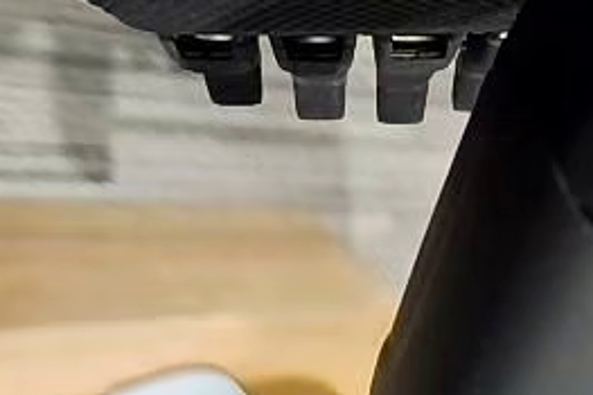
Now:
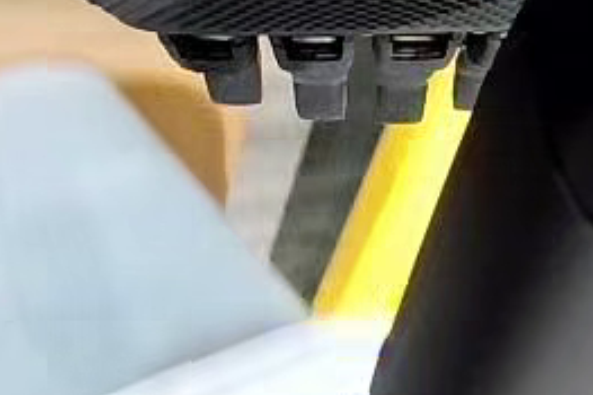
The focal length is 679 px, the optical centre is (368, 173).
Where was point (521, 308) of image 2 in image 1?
on the gripper
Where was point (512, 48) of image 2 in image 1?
on the gripper
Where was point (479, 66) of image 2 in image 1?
on the gripper
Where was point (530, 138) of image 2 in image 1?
on the gripper
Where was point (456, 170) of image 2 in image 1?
on the gripper
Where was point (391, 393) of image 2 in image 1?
on the gripper
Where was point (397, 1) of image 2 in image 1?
on the gripper
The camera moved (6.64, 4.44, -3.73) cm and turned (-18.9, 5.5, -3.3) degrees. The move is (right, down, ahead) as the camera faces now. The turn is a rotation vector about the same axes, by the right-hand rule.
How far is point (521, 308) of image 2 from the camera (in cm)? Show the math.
Match in image 1: it moves with the camera, so can't triangulate
Depth ≈ 5.8 cm
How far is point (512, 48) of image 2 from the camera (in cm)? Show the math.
Match in image 1: it moves with the camera, so can't triangulate
Depth ≈ 6.2 cm
